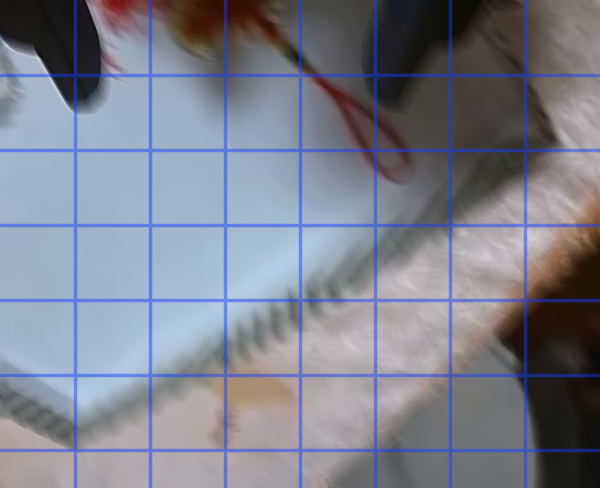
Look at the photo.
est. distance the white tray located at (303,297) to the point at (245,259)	4 centimeters
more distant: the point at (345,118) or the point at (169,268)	the point at (169,268)
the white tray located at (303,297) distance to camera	24 centimeters
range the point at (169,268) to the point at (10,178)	9 centimeters
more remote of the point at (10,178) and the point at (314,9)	the point at (10,178)
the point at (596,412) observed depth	77 centimeters
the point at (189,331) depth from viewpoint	29 centimeters
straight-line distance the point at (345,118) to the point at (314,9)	5 centimeters
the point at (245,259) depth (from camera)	26 centimeters
